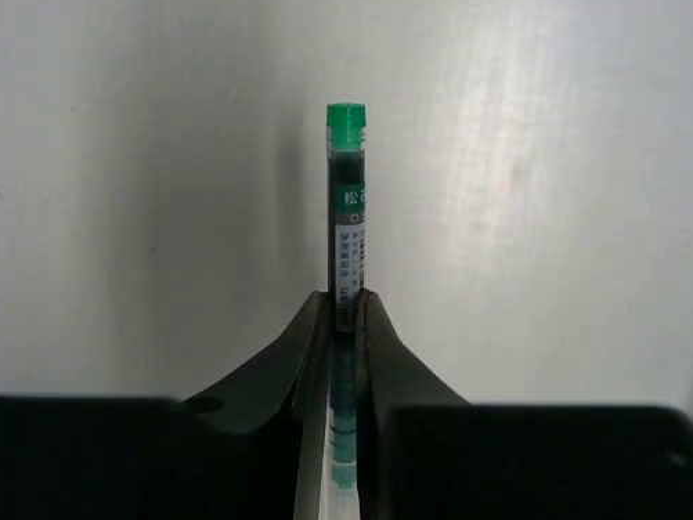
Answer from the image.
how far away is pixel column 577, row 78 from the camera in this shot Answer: I'd estimate 19.4 cm.
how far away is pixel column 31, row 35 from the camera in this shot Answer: I'd estimate 19.7 cm.
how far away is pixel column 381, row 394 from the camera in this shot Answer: I'd estimate 8.1 cm.
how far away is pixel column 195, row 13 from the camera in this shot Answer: I'd estimate 19.3 cm.
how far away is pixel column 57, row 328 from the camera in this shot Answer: I'd estimate 22.7 cm.
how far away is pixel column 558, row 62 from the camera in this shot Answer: I'd estimate 19.3 cm.
